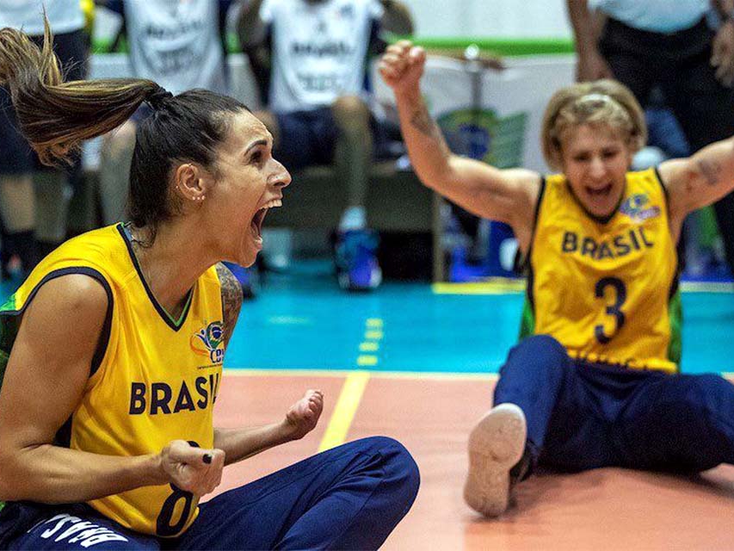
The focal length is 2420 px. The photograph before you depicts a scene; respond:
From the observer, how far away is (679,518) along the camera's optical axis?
19.8ft

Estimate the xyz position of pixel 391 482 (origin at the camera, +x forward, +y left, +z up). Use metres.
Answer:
(4.54, -0.05, -0.39)

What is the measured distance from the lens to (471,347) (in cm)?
1053

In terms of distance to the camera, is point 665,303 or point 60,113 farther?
point 665,303

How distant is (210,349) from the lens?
14.7 ft

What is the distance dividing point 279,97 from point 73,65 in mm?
9228

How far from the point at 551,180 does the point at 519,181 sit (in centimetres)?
12

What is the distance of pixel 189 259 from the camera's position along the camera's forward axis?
14.3ft

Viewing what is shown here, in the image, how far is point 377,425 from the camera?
7.70 metres

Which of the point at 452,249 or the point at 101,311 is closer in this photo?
the point at 101,311

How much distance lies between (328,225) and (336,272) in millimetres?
361

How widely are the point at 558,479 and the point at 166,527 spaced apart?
256 cm

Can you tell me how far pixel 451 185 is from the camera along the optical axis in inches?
282

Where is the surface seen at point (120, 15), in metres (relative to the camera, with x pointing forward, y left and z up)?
(13.84, 1.41, 1.49)

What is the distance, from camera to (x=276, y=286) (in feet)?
47.2

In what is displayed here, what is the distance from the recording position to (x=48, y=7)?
1126cm

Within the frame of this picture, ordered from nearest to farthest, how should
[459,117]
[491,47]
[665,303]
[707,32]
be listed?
[665,303] → [707,32] → [459,117] → [491,47]

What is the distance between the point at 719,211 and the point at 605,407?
5354 mm

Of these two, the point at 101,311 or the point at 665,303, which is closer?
the point at 101,311

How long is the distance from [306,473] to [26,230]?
7117 millimetres

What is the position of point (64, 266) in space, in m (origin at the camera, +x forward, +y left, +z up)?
(4.02, 0.50, 0.02)

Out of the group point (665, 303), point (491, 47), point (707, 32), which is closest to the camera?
point (665, 303)

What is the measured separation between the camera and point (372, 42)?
564 inches
